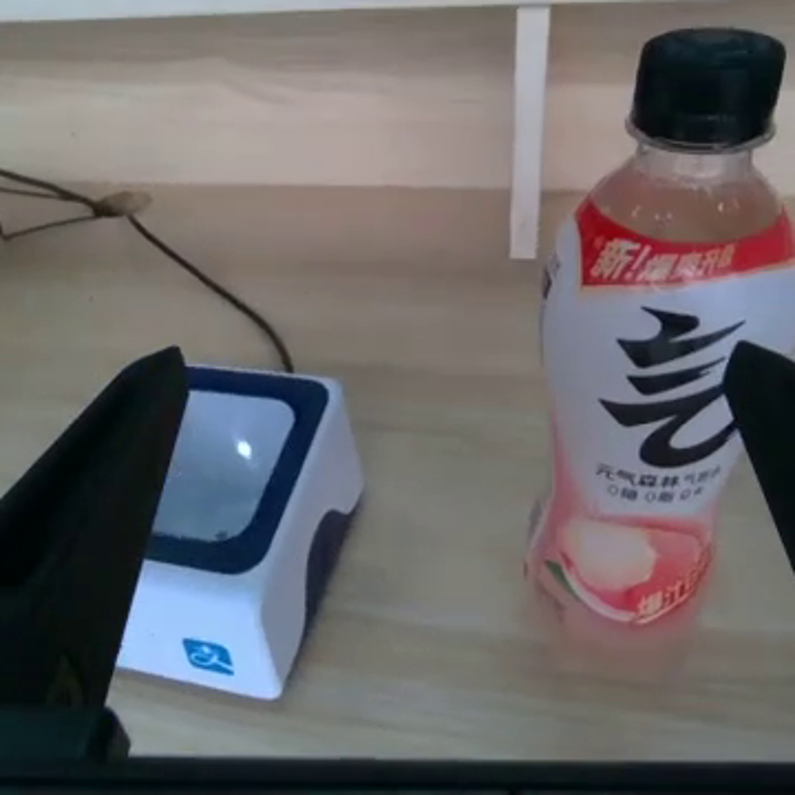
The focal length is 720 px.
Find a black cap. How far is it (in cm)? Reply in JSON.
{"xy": [712, 67], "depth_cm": 14.2}
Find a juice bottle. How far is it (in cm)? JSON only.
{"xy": [672, 272], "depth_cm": 15.8}
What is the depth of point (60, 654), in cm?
7.6
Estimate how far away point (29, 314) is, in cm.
47.3
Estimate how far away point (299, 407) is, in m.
0.289
